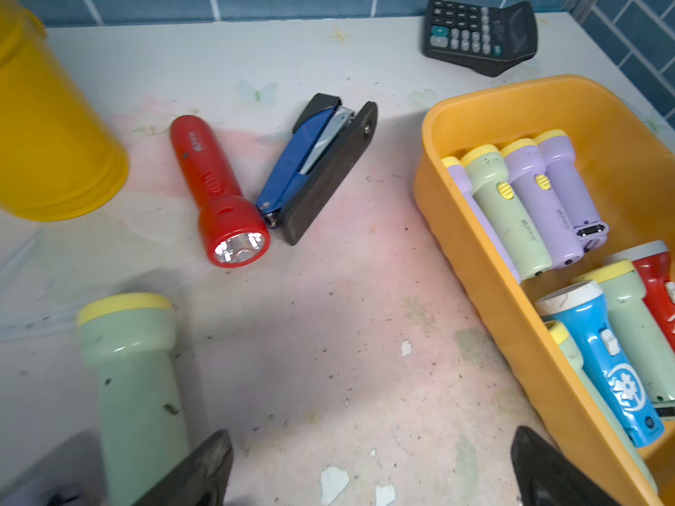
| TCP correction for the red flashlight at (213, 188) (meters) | left by 0.12, up by 0.04 |
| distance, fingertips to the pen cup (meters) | 0.26 |
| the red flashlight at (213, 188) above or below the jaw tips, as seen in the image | above |
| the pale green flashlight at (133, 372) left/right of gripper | left |
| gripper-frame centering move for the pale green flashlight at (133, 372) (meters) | left by 0.13, down by 0.03 |
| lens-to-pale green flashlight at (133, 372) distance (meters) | 0.16 |
